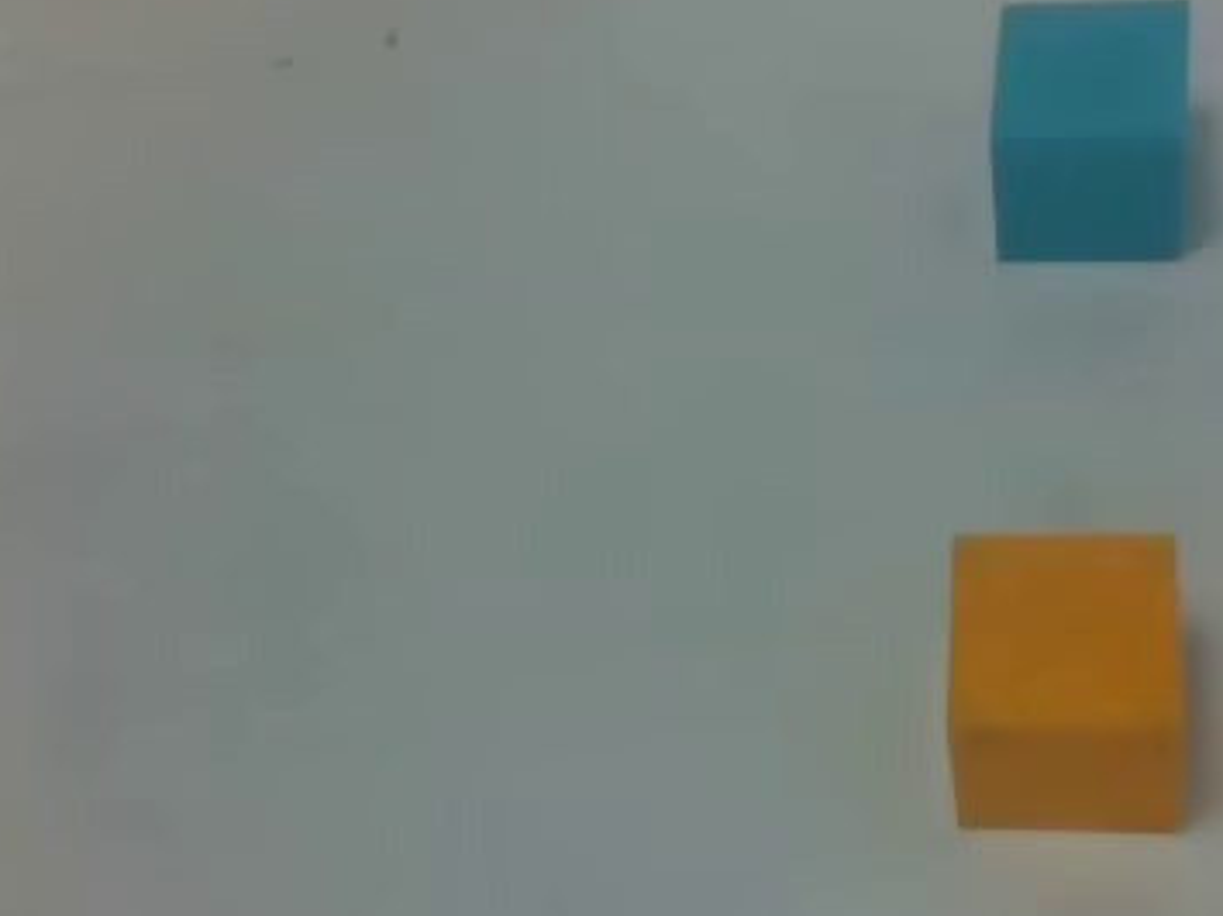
If the photo is cropped starting at the lower edge, would the blue cube at 1093,125 be removed before the orange cube at 1066,676?
no
Turned upside down by a half turn, would the image show the orange cube at 1066,676 in its left half?
yes
Is a rightward sweep from the image centre the one that risks meeting the blue cube at 1093,125?
yes
For the shortest reach from an image edge to the blue cube at 1093,125, should the arm enter from the right or left edge?
right
